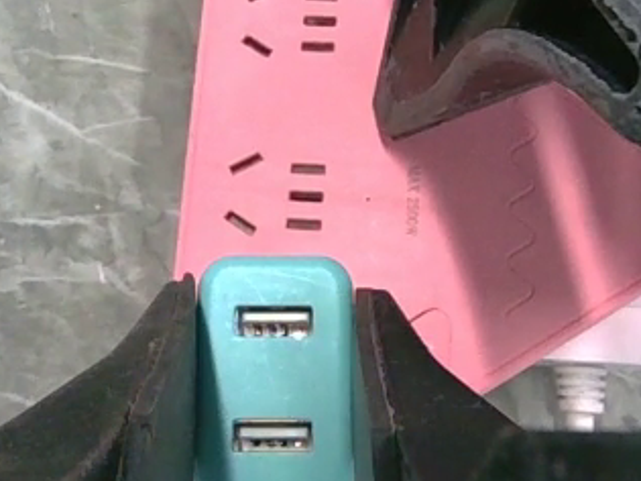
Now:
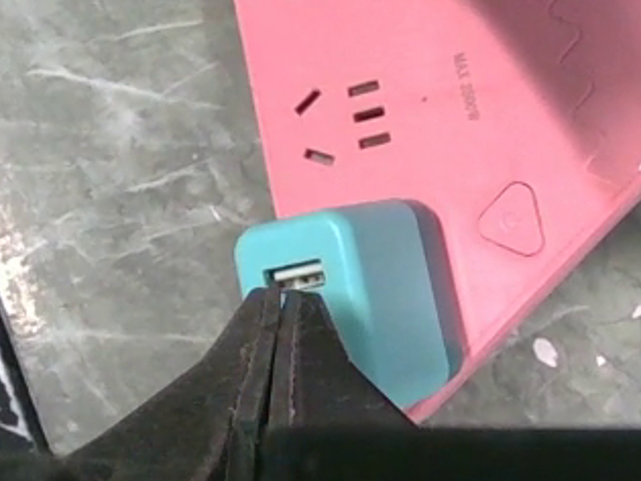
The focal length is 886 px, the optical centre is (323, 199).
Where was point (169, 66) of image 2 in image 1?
[99, 105]
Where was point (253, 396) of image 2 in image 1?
on the gripper
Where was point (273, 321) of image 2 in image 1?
on the gripper
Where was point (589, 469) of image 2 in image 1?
on the gripper
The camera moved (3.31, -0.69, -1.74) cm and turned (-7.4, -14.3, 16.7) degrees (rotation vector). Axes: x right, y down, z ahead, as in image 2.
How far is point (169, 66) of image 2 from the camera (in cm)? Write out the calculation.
In image 1: (99, 105)
Lens distortion: small
Corrected for the turn = (99, 105) rotated by (7.4, 14.3, -16.7) degrees = (286, 30)
Disparity in x = 286 - 169 = 117 px
Pixels from centre = 286 - 323 = -37 px
Depth = (focal length * move right - pixels from centre * move ahead) / disparity = (886 * 3.31 - (-37) * (-1.74)) / 117 = (2932.66 - 64.38) / 117 = 2868.28 / 117 = 24.5 cm
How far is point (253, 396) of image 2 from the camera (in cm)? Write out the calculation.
In image 1: it moves with the camera, so can't triangulate
Depth: about 9.6 cm
